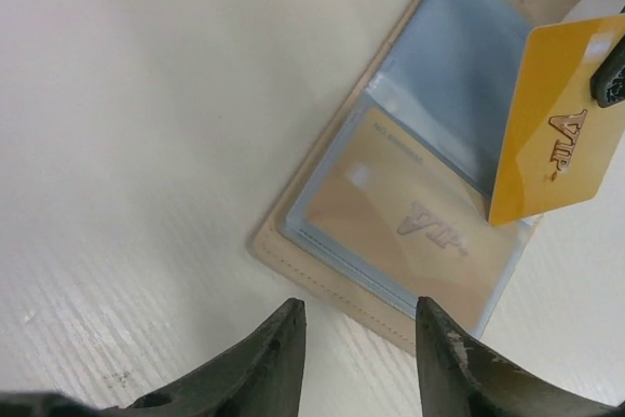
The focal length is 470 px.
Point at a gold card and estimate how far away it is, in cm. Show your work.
Position in the image: (394, 206)
Edge pixels: (336, 160), (502, 276)
Size in pixels = sqrt((502 - 336)^2 + (276 - 160)^2) = 203 px
Physical size: about 8.7 cm
Depth = focal length * physical size / size in pixels = 470 * 8.7 / 203 = 20.1 cm
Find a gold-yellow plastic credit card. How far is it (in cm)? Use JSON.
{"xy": [562, 135], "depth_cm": 17.5}
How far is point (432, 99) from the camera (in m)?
0.194
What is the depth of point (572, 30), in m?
0.142
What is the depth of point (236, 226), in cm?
17.2
